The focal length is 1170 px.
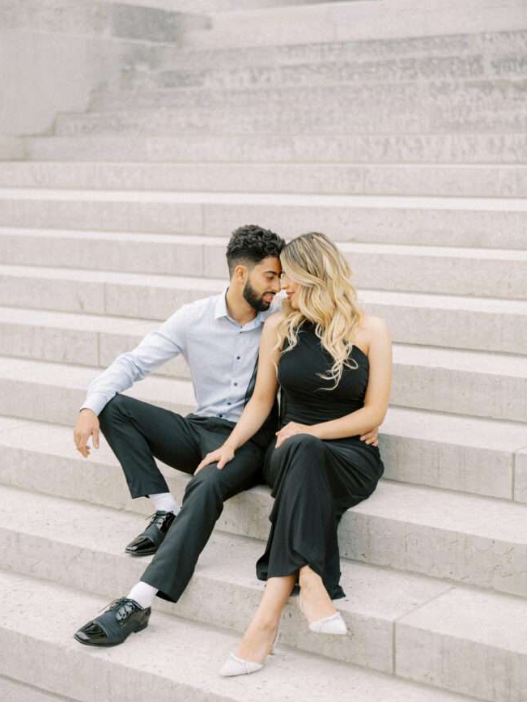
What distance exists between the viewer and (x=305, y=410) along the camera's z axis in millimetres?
4679

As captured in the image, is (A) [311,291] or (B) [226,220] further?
(B) [226,220]

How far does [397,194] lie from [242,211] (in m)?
0.94

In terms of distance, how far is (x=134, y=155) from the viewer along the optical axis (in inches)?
338

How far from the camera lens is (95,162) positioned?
862 cm

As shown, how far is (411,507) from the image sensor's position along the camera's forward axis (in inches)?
181

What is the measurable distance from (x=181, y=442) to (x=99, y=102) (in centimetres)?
534

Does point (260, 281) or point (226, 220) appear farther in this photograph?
point (226, 220)

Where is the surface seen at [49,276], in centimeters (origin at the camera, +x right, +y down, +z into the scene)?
(-129, -45, 704)

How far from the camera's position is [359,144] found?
7529mm

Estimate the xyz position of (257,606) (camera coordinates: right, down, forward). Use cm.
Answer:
(-2, 95, 436)

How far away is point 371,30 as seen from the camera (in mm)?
9485

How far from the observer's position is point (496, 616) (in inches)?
160

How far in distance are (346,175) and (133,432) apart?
297 cm

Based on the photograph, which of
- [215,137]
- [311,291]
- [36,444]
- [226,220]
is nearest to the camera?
[311,291]

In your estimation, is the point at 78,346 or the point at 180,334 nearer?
the point at 180,334

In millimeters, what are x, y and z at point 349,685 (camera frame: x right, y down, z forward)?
(297, 1157, 4056)

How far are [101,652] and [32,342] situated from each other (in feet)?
8.60

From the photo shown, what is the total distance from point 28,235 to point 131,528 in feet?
10.1

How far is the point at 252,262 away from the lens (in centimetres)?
483

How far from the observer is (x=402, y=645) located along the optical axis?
159 inches

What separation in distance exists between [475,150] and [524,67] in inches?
48.8

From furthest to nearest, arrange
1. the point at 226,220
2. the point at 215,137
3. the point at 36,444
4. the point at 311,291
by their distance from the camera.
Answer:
the point at 215,137 → the point at 226,220 → the point at 36,444 → the point at 311,291
